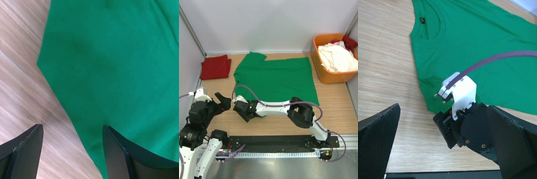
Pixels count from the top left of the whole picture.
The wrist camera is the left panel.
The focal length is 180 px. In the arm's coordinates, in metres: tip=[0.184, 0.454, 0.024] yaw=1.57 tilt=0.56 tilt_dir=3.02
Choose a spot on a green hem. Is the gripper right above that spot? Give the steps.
Green hem: pixel (132, 68)
Going straight down, the gripper lands at: (70, 125)
Gap right in the picture: about 0.050 m
Gap up in the picture: about 0.051 m
Picture right, in the arm's axes = (cos(yaw), sin(yaw)) = (cos(1.57), sin(1.57)) = (0.001, 1.000)
Picture up, in the arm's axes = (-sin(yaw), cos(yaw)) = (-1.000, 0.001)
Move = gap right * picture right + gap up * picture up = 0.050 * (0.001, 1.000) + 0.051 * (-1.000, 0.001) = (-0.051, 0.050) m
Goal = tip + move = (0.184, 0.454) + (-0.051, 0.050) = (0.133, 0.504) m
Distance to move = sqrt((-0.051)^2 + 0.050^2) = 0.071 m
Lined up (within 0.02 m)? 0.071 >= 0.02, so no
